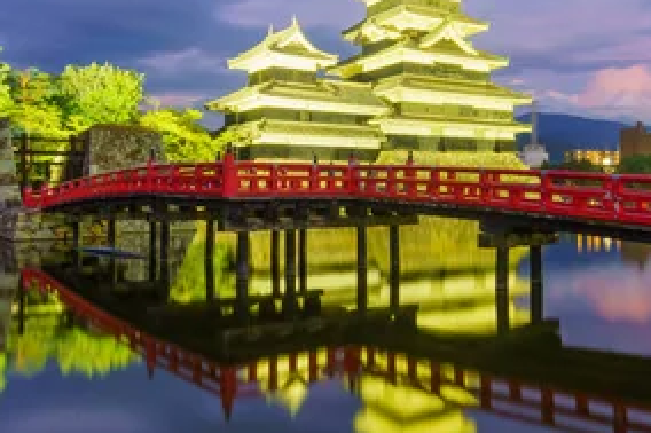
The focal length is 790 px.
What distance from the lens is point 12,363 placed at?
12670 millimetres

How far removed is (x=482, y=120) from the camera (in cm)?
5049

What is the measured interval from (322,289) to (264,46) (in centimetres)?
2918

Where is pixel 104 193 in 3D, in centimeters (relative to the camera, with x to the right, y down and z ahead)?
(-684, -68, 2595)

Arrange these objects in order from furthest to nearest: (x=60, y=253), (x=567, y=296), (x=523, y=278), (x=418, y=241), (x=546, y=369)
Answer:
(x=418, y=241) > (x=60, y=253) > (x=523, y=278) > (x=567, y=296) > (x=546, y=369)

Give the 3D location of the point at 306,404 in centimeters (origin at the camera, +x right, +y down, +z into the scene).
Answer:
(-24, 244, 1018)

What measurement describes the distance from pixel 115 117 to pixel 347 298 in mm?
34508

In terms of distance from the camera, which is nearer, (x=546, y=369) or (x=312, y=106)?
(x=546, y=369)

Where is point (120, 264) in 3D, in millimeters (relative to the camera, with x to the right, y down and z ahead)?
(-6404, 1568, 25995)

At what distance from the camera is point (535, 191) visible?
14.7 meters

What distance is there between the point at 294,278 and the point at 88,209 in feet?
32.6

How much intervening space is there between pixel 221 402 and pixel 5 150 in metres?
25.5

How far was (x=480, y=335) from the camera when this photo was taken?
565 inches

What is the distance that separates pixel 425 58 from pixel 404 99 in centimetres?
347

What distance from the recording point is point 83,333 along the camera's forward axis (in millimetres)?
15085

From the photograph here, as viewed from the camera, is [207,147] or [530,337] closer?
[530,337]

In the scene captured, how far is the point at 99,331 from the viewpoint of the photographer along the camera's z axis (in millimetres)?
15292

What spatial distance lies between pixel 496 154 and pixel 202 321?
3835cm

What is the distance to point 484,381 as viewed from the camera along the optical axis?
1093 cm

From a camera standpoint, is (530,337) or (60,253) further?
(60,253)

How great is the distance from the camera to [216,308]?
1772 centimetres

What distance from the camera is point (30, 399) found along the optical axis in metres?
10.6

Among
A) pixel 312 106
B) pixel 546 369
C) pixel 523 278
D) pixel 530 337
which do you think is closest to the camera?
pixel 546 369
